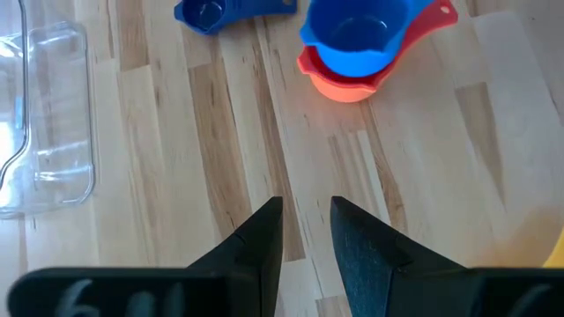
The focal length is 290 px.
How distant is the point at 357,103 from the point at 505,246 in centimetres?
19.3

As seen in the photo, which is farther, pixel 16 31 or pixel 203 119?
pixel 16 31

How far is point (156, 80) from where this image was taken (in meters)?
0.33

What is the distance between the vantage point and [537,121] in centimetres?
27.2

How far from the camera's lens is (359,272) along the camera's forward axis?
0.08 m

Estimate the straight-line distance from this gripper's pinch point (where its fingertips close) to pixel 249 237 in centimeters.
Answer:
4.2

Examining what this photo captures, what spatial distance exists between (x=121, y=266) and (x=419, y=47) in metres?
0.40

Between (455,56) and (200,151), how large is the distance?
11.25 inches

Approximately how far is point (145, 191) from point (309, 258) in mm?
192

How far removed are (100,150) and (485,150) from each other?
41.3 centimetres

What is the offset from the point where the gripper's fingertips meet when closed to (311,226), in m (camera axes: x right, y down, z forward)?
(0.018, 0.047, 0.177)

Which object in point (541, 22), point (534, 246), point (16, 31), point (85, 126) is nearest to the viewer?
point (534, 246)

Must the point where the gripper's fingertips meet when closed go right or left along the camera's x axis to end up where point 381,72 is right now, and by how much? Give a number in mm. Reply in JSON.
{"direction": "right", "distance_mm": 69}

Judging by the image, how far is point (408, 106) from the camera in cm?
29.0

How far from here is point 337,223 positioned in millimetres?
96

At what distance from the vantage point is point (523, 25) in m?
0.29

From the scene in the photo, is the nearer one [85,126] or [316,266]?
[316,266]

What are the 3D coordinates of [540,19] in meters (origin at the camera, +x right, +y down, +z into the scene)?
(0.259, -0.142, 0.285)

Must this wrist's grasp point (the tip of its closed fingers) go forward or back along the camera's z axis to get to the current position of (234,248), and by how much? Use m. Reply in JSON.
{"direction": "back", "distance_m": 0.044}

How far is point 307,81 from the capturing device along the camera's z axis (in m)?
0.31

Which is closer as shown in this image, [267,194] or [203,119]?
[267,194]

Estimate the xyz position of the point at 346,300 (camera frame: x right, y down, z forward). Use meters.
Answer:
(0.060, 0.134, 0.272)

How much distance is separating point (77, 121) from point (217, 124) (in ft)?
0.57

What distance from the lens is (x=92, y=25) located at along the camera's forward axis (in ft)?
1.17

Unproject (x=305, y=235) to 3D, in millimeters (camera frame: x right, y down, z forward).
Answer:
(22, 75, 286)

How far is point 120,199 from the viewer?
31.8 cm

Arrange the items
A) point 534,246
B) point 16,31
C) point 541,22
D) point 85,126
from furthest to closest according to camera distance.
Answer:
point 16,31 → point 85,126 → point 541,22 → point 534,246
